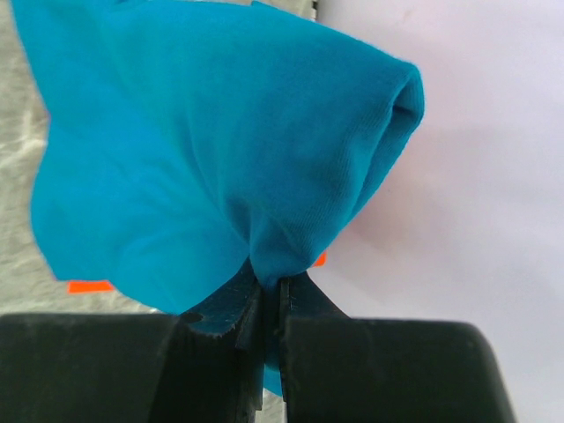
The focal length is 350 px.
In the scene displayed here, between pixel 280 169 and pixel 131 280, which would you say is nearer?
pixel 280 169

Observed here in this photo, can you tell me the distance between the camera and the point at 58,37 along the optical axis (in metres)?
0.218

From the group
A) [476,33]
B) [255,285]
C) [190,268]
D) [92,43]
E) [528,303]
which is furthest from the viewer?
[476,33]

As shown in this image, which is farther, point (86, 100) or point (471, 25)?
point (471, 25)

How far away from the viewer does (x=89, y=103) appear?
8.77 inches

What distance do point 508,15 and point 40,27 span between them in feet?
1.027

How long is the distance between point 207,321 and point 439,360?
0.050m

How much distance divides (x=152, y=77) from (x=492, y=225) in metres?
0.240

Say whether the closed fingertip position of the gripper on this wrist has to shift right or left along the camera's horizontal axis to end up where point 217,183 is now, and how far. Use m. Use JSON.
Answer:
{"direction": "left", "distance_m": 0.022}

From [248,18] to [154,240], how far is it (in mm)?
139

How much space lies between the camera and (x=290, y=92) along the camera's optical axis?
0.110 m

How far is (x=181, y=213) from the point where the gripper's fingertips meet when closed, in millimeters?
73

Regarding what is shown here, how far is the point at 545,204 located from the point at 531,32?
0.114 m

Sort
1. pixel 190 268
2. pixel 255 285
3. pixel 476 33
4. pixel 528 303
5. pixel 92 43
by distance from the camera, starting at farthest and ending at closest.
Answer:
pixel 476 33 → pixel 528 303 → pixel 92 43 → pixel 190 268 → pixel 255 285

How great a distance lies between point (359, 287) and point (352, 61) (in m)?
0.289

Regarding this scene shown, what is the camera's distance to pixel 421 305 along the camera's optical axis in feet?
0.979

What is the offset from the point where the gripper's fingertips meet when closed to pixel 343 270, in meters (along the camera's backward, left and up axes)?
(-0.227, -0.064, -0.048)

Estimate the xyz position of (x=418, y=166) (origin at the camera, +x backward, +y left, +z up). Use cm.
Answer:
(-30.1, -11.3, 3.7)

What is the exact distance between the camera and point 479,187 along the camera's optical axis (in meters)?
0.256

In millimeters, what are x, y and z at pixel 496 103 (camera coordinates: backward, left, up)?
(-246, -149, 76)

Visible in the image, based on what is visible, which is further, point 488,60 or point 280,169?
point 488,60

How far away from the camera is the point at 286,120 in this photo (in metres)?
0.110

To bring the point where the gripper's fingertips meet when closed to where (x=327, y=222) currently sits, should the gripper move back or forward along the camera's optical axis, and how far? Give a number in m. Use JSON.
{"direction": "back", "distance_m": 0.044}

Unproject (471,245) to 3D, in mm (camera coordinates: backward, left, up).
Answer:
(-262, -139, -27)

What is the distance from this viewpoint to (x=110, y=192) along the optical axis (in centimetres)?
23.0

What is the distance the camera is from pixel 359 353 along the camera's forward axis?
0.103 feet

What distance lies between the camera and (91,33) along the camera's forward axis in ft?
0.675
